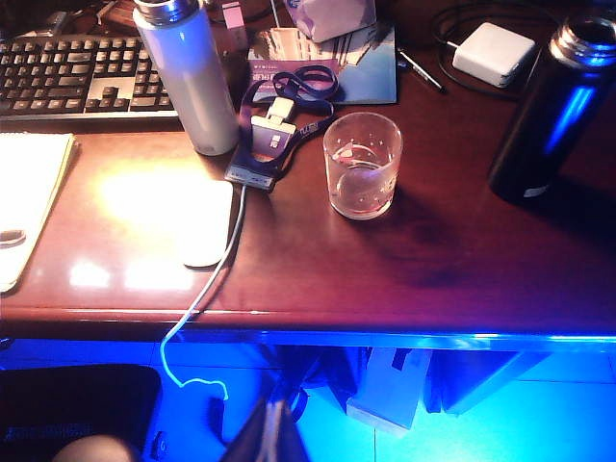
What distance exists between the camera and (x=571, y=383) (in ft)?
4.188

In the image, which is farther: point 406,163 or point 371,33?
point 371,33

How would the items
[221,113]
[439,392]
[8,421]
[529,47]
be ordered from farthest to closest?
[439,392] → [8,421] → [529,47] → [221,113]

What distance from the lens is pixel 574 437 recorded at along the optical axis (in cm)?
120.8

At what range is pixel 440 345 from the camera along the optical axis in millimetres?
449

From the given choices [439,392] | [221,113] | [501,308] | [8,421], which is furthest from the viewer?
[439,392]

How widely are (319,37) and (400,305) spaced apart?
408 mm

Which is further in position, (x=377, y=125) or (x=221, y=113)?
(x=221, y=113)

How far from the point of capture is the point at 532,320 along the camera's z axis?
0.426m

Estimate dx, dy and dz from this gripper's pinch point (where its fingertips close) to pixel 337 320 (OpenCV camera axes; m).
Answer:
(0.030, 0.050, 0.344)

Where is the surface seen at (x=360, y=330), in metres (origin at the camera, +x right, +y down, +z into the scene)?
(0.044, 0.098, 0.436)

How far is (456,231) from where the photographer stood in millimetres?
479

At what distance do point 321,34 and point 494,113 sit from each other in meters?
0.262

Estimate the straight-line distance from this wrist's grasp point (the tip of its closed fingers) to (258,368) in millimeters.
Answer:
1303

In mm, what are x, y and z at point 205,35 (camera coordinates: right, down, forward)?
(-110, -196, 436)

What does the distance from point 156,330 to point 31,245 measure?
18.2cm

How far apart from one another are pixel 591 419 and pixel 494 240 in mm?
1084

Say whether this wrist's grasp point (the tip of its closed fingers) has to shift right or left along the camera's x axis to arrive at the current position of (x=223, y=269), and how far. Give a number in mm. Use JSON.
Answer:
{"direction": "left", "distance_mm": 91}

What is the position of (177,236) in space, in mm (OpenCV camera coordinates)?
(-158, 5, 498)

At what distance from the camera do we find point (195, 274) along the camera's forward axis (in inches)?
18.63

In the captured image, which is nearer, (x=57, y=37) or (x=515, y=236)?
(x=515, y=236)

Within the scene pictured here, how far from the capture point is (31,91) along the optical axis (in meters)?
0.596

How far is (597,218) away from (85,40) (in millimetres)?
697

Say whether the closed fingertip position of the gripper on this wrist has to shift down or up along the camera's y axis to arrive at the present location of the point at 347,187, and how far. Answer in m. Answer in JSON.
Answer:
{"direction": "up", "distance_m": 0.084}

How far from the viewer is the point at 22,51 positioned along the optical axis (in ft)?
2.047

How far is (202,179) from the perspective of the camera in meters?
0.537

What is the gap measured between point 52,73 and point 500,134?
23.80 inches
